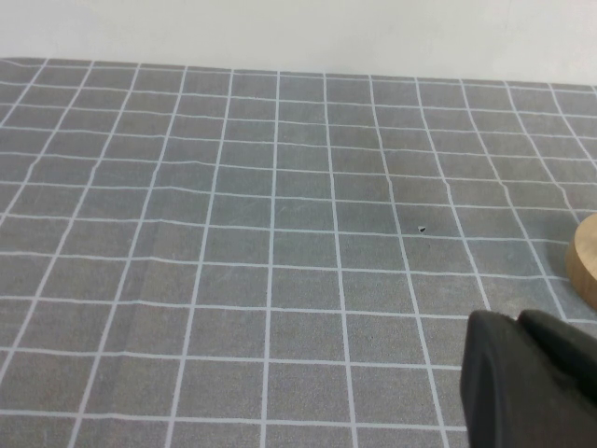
Q: How far does the camera sit from point (448, 344)? I need it in centimetres. Just the number.
A: 36.0
Q: Which is closer to the camera if you compare point (253, 397) and point (498, 255)?
A: point (253, 397)
Q: Depth estimate for point (546, 353), please. I need it in centimetres. Just the number.
A: 9.7
Q: closer one? point (78, 59) / point (41, 215)
A: point (41, 215)
Q: how far point (448, 344) from point (78, 59)
I need it in centimetres. Just the number.
A: 49.9
